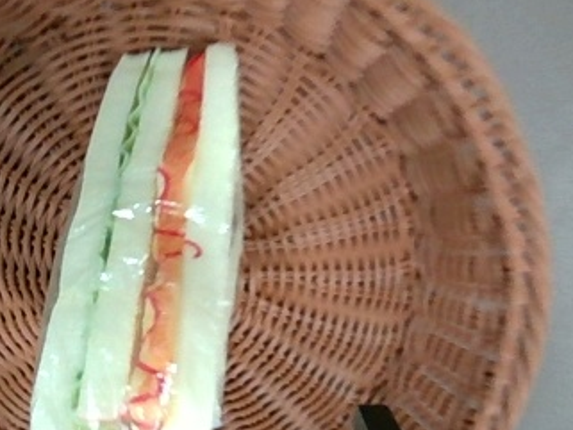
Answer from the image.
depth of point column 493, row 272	10.3 inches
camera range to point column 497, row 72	11.6 inches
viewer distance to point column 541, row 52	11.5 inches
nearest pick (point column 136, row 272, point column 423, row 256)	Point column 136, row 272
